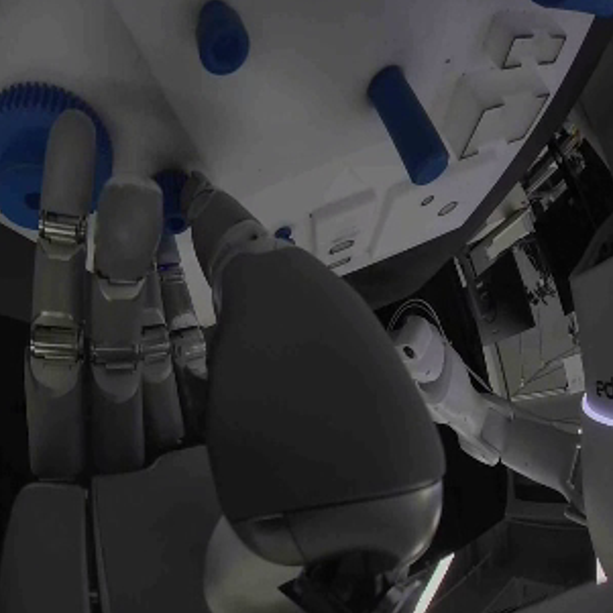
Operator: At which pixel can you see a blue gear, and how far away, in centimeters?
Robot: (21,147), 5.0 centimeters
